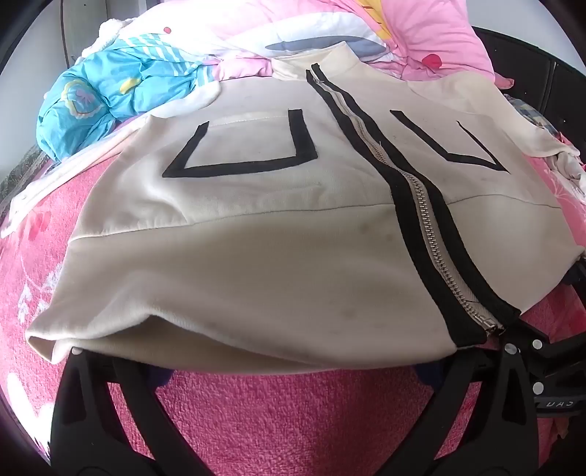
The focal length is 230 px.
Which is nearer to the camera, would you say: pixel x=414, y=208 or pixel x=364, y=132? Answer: pixel x=414, y=208
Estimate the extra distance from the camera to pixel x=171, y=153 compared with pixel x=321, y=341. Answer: 9.4 cm
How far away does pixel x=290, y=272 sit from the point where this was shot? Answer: 8.0 cm
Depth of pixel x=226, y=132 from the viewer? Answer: 18.0 cm
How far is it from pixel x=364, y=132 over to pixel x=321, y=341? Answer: 17.3 cm
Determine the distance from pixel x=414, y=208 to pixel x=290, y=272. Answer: 7.1 cm
